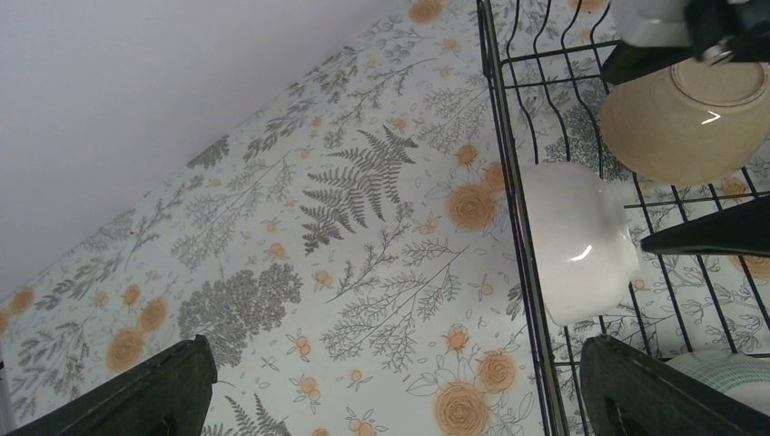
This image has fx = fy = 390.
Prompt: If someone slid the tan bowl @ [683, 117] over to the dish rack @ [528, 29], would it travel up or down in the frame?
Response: Up

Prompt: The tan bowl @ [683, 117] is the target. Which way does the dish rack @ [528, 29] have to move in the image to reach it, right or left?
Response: Right

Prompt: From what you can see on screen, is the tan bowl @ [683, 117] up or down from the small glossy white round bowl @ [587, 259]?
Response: Up

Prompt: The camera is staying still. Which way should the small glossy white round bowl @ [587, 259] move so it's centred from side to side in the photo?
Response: Left

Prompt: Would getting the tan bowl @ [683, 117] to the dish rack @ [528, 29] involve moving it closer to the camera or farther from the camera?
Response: Farther

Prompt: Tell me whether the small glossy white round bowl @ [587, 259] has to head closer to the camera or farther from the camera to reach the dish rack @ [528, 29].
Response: Farther

